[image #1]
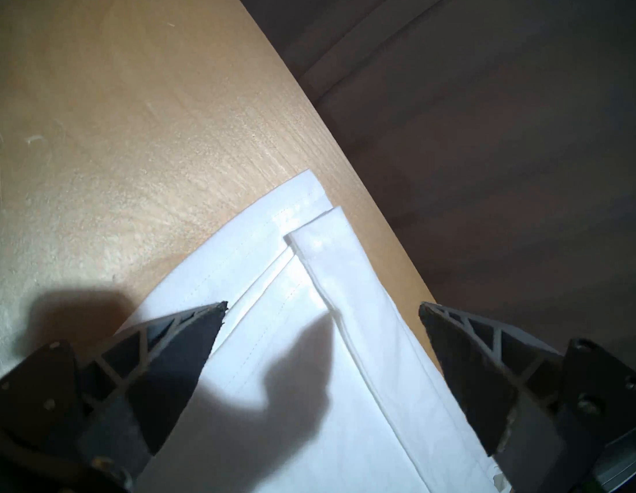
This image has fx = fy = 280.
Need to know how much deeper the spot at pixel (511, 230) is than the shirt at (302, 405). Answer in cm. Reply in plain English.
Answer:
53.3 cm behind.
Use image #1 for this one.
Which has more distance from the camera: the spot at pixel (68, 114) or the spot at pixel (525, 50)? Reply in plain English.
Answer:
The spot at pixel (525, 50) is deeper.
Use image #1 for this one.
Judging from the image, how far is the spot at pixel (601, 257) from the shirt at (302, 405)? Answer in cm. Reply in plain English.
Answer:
Straight line: 83.8 cm.
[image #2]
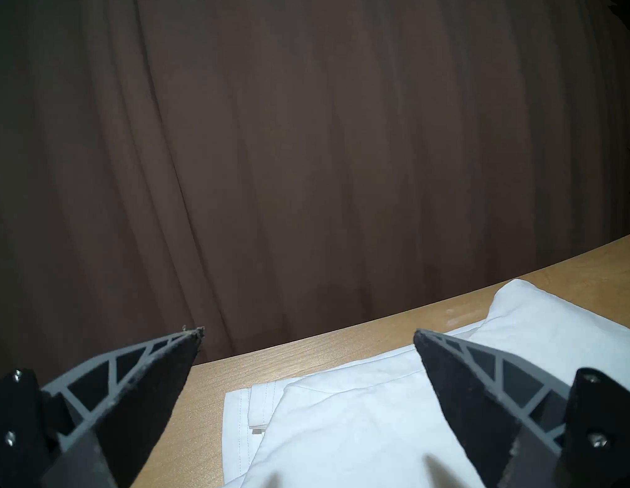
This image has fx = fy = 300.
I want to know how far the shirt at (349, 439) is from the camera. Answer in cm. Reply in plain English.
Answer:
Maybe 20.1 cm.
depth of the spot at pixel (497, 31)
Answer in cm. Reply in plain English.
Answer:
It's 75.9 cm away.
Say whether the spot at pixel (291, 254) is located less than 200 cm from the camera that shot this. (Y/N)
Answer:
Y
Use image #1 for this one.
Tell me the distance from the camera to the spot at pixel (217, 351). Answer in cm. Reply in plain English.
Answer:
Depth: 12.6 cm.
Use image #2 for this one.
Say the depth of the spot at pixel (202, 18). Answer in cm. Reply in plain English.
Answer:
That's 66.7 cm.
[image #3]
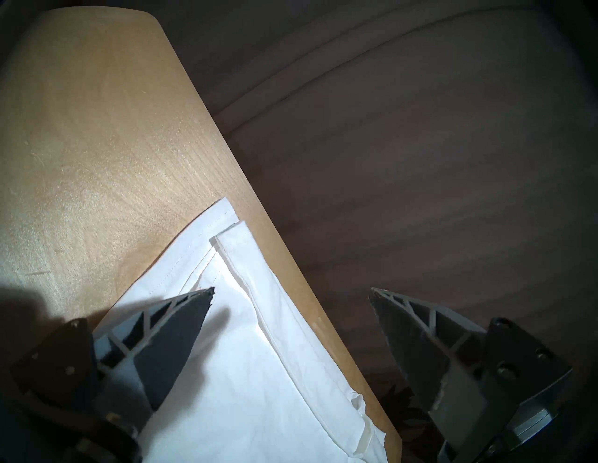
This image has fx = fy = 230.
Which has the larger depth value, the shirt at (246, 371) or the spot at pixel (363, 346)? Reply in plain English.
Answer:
I think the spot at pixel (363, 346).
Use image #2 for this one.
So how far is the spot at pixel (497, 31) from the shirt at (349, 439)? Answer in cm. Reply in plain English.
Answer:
Somewhere around 106.1 cm.
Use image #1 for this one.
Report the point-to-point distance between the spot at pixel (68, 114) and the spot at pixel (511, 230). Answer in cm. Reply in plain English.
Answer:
roughly 84.1 cm
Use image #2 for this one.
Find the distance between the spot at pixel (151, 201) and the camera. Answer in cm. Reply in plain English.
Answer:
Its depth is about 76.0 cm.
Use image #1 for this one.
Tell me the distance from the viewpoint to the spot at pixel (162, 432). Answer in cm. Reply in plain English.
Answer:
Roughly 7.2 cm from the viewpoint.
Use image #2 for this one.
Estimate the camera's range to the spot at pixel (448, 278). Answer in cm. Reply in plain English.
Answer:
93.9 cm, roughly.
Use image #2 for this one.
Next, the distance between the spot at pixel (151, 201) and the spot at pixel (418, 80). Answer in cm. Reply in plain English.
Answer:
My estimate is 76.7 cm.
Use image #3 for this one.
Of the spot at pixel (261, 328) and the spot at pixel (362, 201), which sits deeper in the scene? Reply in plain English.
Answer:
The spot at pixel (362, 201) is the more distant one.
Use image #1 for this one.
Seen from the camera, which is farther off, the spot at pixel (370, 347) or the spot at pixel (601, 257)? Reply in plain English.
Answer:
The spot at pixel (601, 257) is the farther one.
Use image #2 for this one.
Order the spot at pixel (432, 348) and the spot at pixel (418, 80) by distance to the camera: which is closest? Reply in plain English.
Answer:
The closer one is the spot at pixel (432, 348).
